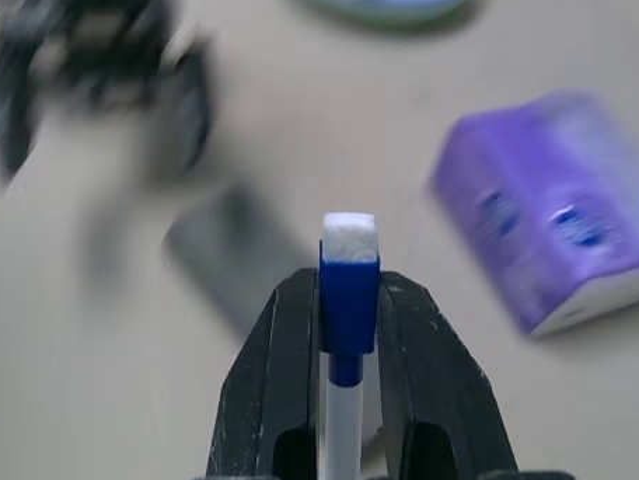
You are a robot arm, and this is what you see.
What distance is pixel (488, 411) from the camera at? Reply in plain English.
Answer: It's about 8.7 cm away.
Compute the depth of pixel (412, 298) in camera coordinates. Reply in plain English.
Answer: I'd estimate 11.6 cm.
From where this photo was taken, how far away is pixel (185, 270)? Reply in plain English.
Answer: It's roughly 31.0 cm from the lens.
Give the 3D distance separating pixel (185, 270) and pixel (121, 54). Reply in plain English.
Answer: Best guess: 12.0 cm.
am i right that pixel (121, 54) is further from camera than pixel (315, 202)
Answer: no
